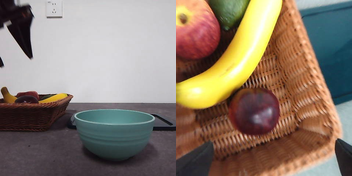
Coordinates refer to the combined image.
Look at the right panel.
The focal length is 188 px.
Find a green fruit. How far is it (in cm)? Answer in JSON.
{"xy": [229, 10], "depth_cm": 23.5}
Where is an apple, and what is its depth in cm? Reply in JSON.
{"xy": [185, 27], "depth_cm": 20.1}
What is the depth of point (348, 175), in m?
0.103
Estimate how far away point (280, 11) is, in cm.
25.4
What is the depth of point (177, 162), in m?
0.093
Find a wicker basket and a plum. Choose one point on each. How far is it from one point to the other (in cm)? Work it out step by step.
Wicker basket: pixel (313, 87), depth ≈ 23.6 cm
Plum: pixel (254, 111), depth ≈ 20.3 cm
Offset in the image plane ≈ 7.5 cm
Depth offset = 23.6 − 20.3 = 3.3 cm
Distance = √(offset in the image plane² + depth offset²) = √(7.5² + 3.3²) = 8.2 cm
